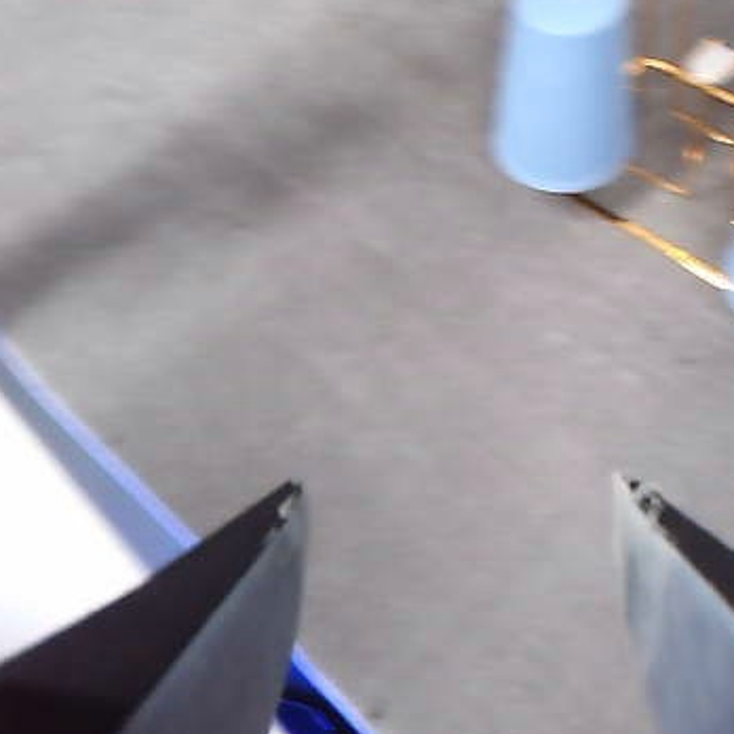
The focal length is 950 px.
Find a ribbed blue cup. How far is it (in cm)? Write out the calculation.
Pixel: (566, 133)
Endpoints: (498, 76), (627, 76)
Size in pixels = 627 - 498 = 129 px
Real size: about 7.0 cm
Distance from the camera = focal length * real size / size in pixels = 950 * 7.0 / 129 = 51.6 cm
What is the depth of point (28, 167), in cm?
65.6
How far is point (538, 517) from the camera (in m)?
0.500
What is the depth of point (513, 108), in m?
0.527
